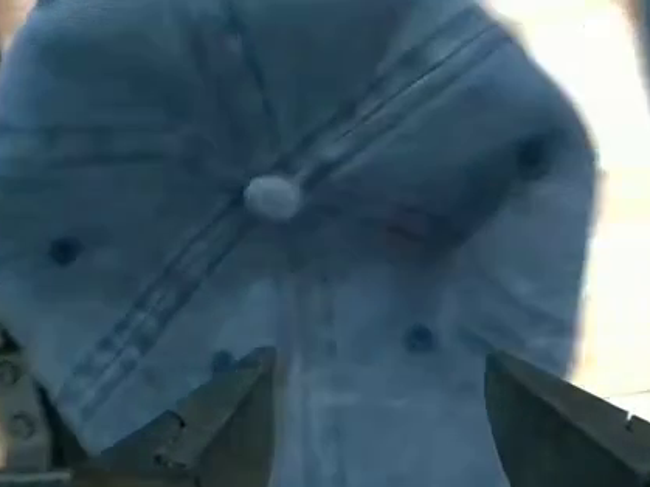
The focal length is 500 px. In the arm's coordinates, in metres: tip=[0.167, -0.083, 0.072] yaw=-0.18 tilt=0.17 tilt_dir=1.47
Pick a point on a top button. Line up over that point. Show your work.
Top button: pixel (272, 196)
Spot straight below the gripper: (375, 316)
Error right in the image ≈ -0.031 m
Error up in the image ≈ 0.037 m
Image right, in the arm's axes = (cos(yaw), sin(yaw)) = (cos(-0.18), sin(-0.18)) = (0.984, -0.179)
Image up, in the arm's axes = (-sin(yaw), cos(yaw)) = (0.179, 0.984)
Move = error right × image right + error up × image up = -0.031 × (0.984, -0.179) + 0.037 × (0.179, 0.984) = (-0.024, 0.042) m
Goal = tip + move = (0.167, -0.083) + (-0.024, 0.042) = (0.143, -0.041) m
Distance to move = √((-0.024)² + 0.042²) = 0.048 m
Lined up already (within 0.02 m)? 0.048 ≥ 0.02, so no
